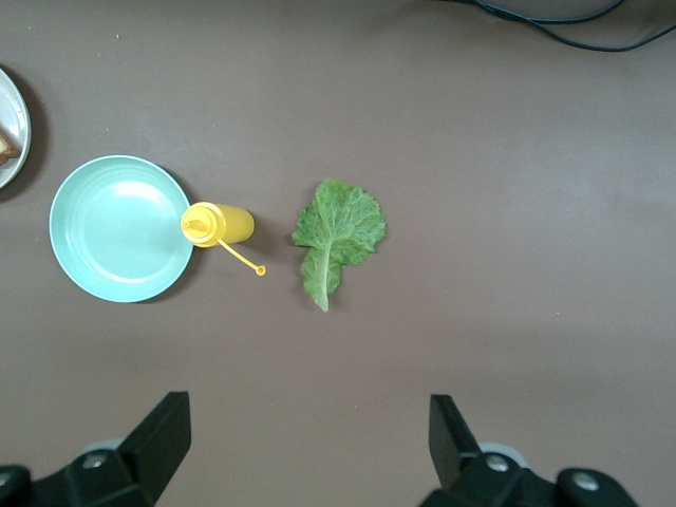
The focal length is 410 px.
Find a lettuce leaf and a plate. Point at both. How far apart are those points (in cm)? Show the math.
Lettuce leaf: pixel (341, 226), depth ≈ 55.0 cm
Plate: pixel (120, 245), depth ≈ 56.9 cm
Gap in the image plane ≈ 31.0 cm
Depth gap = 56.9 − 55.0 = 1.9 cm
Total distance = √(gap in the image plane² + depth gap²) = √(31.0² + 1.9²) = 31.1 cm
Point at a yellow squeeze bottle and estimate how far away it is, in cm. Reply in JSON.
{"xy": [209, 224], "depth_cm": 41.9}
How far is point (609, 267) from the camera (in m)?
0.568
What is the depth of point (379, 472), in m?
0.598
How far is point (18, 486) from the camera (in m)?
0.097
